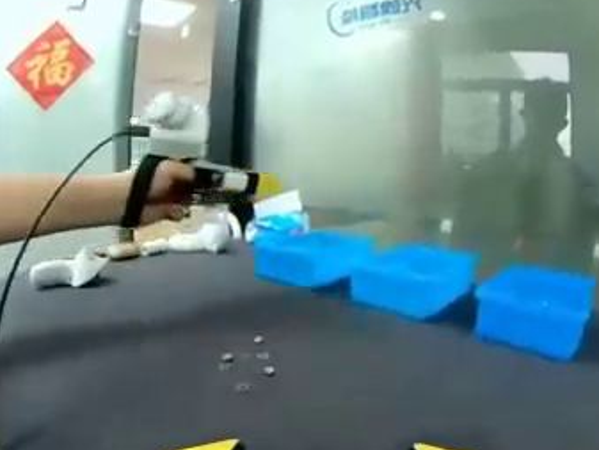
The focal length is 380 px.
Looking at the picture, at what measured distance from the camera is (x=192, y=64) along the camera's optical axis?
1.398m

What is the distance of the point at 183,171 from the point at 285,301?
0.661 feet

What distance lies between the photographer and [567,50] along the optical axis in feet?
1.512

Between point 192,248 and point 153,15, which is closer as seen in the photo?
point 192,248

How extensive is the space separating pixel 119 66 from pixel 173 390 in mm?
1860

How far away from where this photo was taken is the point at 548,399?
22.0 cm

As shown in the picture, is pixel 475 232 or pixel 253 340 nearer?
pixel 253 340

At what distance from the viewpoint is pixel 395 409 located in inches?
9.12

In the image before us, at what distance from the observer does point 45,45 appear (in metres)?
1.349

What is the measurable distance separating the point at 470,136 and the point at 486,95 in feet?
0.271

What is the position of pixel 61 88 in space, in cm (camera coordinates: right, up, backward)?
(-113.7, 68.4, -145.5)

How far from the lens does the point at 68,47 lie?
56.39 inches

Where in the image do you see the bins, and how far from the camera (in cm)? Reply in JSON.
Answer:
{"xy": [415, 281], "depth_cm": 39.8}

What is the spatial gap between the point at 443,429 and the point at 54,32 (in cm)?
204.5

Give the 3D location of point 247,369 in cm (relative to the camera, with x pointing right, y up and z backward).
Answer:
(-4.4, -11.9, -29.5)

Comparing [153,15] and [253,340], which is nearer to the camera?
[253,340]

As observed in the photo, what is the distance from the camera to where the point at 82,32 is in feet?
4.793

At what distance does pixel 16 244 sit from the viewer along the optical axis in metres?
1.405
